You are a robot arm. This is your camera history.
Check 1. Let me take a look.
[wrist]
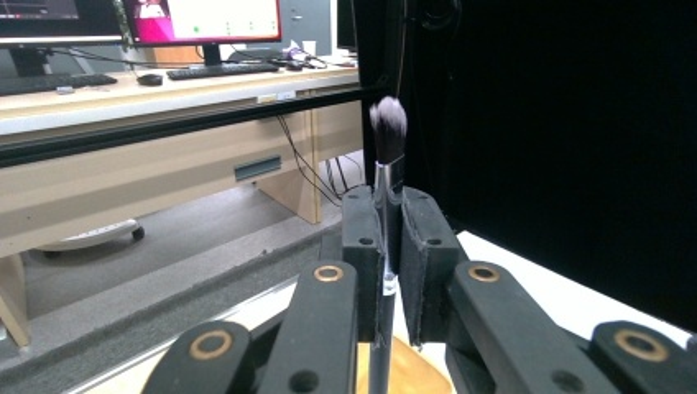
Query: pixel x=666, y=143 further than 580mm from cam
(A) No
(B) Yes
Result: B
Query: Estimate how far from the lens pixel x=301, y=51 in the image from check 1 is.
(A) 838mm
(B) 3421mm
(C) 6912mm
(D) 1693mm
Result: D
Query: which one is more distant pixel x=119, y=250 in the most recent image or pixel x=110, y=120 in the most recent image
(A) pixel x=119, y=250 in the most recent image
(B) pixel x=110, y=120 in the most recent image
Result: A
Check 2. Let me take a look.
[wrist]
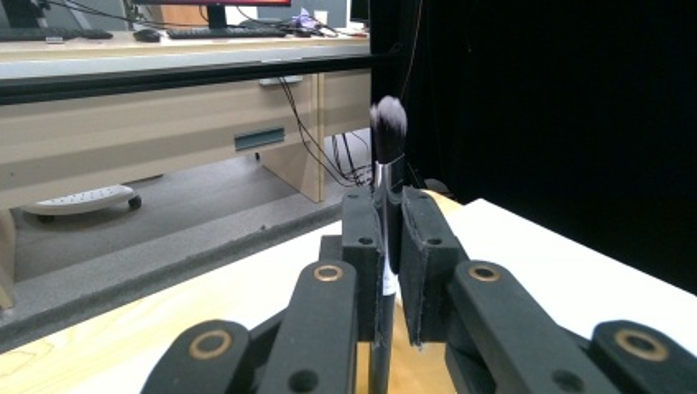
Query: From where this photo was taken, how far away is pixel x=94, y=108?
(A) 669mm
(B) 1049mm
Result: B
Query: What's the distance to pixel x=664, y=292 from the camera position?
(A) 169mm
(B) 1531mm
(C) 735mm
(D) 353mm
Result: D
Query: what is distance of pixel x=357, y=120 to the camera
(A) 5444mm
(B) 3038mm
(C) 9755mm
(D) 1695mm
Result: D
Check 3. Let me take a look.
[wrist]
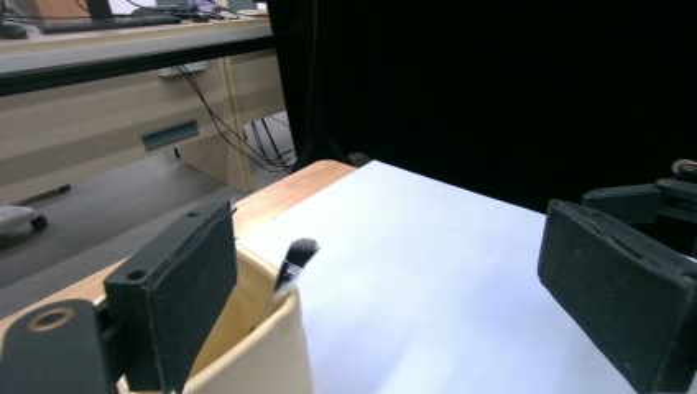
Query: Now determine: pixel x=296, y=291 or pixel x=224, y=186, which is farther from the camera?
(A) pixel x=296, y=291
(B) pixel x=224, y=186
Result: B
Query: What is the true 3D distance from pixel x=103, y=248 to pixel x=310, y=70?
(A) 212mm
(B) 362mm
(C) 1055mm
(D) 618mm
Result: C
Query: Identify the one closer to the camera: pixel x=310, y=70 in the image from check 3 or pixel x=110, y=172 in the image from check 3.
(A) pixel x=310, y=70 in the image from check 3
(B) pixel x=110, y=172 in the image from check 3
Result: A
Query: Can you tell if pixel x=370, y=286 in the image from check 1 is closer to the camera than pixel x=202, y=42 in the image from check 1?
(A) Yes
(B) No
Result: A
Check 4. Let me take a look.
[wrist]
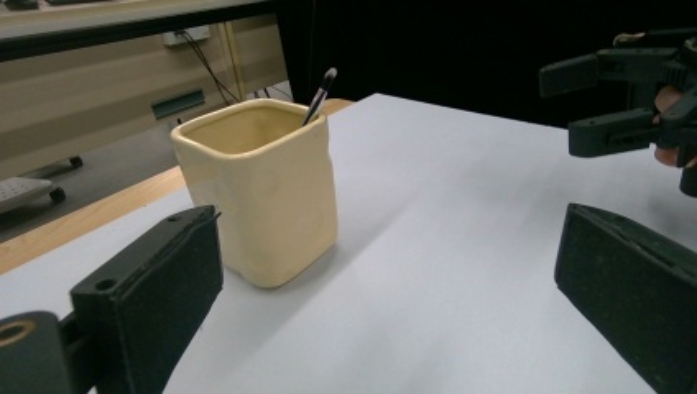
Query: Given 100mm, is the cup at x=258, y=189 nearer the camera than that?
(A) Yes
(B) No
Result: B
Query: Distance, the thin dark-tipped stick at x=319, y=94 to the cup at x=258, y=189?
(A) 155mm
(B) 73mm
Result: B
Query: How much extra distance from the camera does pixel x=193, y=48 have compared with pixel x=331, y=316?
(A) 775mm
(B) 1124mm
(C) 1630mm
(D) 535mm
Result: B
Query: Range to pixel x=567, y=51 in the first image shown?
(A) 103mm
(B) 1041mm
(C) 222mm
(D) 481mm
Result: B
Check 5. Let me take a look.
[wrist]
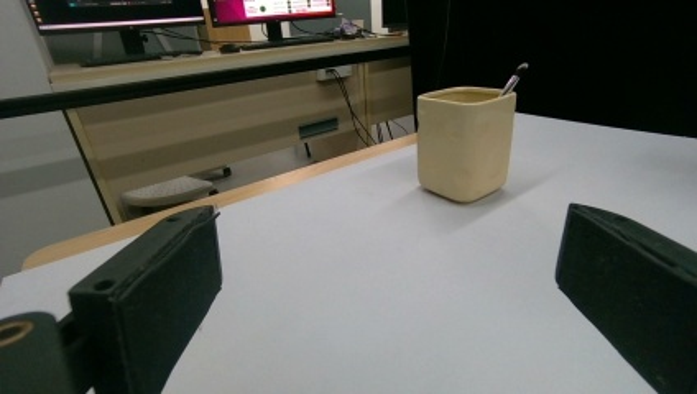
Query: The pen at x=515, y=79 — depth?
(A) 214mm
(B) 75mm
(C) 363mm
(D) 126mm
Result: C
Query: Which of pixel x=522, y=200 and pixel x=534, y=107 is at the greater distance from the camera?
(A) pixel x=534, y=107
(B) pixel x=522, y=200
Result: A
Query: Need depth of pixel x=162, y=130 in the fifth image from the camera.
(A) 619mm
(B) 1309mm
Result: B
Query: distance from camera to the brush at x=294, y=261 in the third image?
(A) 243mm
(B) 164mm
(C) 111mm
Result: B
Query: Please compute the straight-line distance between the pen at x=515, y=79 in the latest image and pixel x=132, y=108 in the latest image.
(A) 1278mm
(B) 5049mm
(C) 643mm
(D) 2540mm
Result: A
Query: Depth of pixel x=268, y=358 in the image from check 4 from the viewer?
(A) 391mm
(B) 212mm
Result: B
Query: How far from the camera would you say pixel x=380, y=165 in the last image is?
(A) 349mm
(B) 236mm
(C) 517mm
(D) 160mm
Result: C
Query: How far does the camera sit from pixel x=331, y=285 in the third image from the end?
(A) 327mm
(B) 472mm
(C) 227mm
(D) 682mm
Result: A
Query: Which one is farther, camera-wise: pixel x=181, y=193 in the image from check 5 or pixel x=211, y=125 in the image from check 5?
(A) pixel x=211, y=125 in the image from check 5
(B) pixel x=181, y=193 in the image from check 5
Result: B
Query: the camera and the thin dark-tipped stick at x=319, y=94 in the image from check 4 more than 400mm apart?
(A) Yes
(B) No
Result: B
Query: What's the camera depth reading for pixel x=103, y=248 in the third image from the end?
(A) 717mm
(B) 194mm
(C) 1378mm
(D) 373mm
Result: C
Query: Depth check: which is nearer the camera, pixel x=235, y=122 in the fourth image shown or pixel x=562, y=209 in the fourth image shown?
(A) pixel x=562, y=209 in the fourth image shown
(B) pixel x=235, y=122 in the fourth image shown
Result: B
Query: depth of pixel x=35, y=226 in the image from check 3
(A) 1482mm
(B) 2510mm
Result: A
